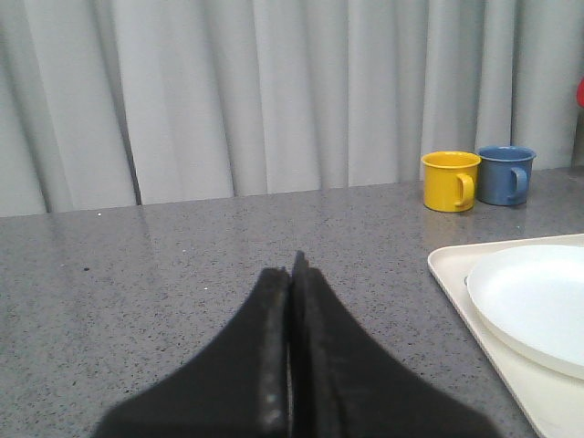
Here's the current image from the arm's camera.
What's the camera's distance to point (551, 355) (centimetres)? Roughly 32.4 centimetres.
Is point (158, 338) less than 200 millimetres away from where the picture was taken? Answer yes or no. No.
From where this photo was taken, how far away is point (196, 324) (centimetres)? Roughly 42.8 centimetres.
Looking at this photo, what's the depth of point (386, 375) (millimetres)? Roughly 70 millimetres.
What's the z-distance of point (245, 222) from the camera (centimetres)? Roughly 65.2 centimetres.
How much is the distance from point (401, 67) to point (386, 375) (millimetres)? Roughly 701 millimetres.
